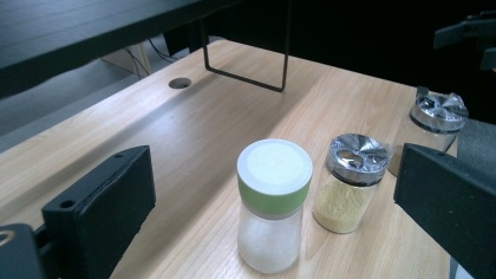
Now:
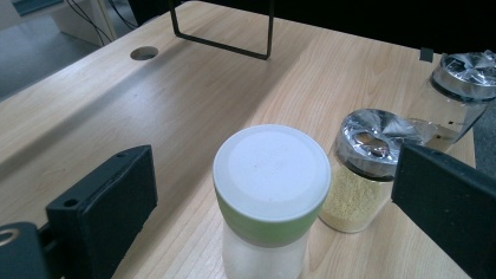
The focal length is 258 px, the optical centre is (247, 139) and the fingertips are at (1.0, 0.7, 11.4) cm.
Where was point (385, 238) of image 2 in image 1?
[369, 239]
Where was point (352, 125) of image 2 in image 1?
[337, 145]
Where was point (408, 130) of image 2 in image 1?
[378, 149]
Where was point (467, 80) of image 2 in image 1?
[434, 116]
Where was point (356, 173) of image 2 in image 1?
[339, 180]
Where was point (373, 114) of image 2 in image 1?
[354, 137]
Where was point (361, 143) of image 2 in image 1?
[343, 157]
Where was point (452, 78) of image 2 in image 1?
[423, 113]
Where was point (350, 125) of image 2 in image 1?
[335, 144]
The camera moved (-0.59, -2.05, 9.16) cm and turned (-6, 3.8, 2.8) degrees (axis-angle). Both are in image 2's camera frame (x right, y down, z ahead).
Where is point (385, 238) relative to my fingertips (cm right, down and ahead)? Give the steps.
Same point in image 1: (369, 239)
Lens distortion: small
With the camera's turn undone = (369, 239) rotated by (6, -3.8, -2.8) degrees = (349, 201)
Disparity in y = 201 - 238 = -37 px
Pixels from centre = 201 - 139 = 62 px
Depth = (focal length · move down - pixels from centre · move ahead) / disparity = (258 · (-2.05) - 62 · 9.16) / (-37) = (-528.9 - 567.92) / (-37) = -1096.82 / (-37) = 29.6 cm
Right of the camera ≈ 16.0 cm
Down from the camera ≈ 11.5 cm
From the fingertips = (right, down, depth) - fingertips = (16.0, 11.5, 29.6) - (1.0, 0.7, 11.4) = (15.0, 10.8, 18.2) cm
If I closed now, would that point be between the fingertips? no
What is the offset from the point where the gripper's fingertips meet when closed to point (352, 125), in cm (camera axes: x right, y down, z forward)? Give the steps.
Same point in image 1: (337, 145)
Lens distortion: small
With the camera's turn undone = (337, 145) rotated by (6, -3.8, -2.8) degrees = (318, 114)
Disparity in x = 318 - 352 = -34 px
Pixels from centre = 318 - 247 = 71 px
Depth = (focal length · move right - pixels from centre · move ahead) / disparity = (258 · (-0.59) - 71 · 9.16) / (-34) = (-152.22 - 650.36) / (-34) = -802.58 / (-34) = 23.6 cm
Right of the camera = (x - centre x) · depth / focal length = (352 - 247) · 23.6 / 258 = 9.6 cm
Down from the camera = (y - centre y) · depth / focal length = (125 - 139) · 23.6 / 258 = -1.3 cm
From the fingertips = (right, down, depth) - fingertips = (9.6, -1.3, 23.6) - (1.0, 0.7, 11.4) = (8.6, -2.0, 12.2) cm
If I closed now, would that point be between the fingertips? no
